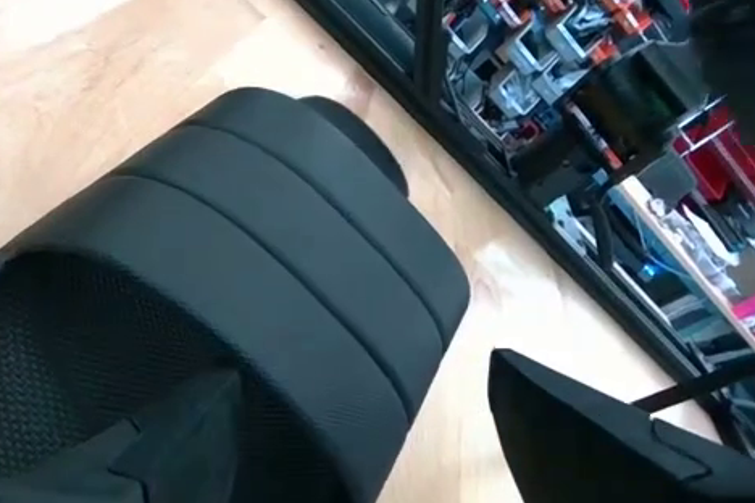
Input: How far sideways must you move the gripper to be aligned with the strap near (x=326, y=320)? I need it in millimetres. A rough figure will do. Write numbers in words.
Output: Left eight millimetres
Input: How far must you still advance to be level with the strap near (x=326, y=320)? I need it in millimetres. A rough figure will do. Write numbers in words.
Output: Seven millimetres
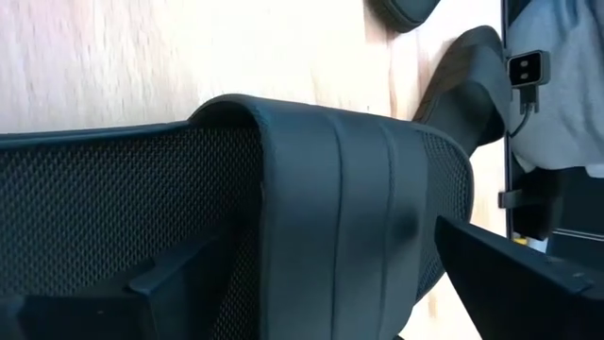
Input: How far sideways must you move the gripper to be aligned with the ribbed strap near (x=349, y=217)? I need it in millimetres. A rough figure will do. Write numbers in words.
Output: Right five millimetres
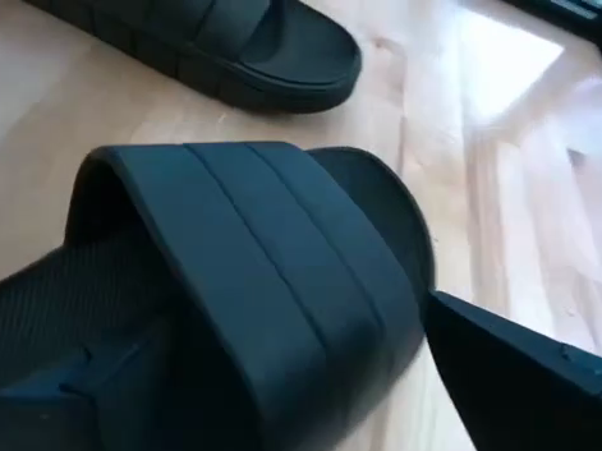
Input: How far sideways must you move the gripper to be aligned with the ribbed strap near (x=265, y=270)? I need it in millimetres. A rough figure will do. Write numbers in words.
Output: Left eleven millimetres
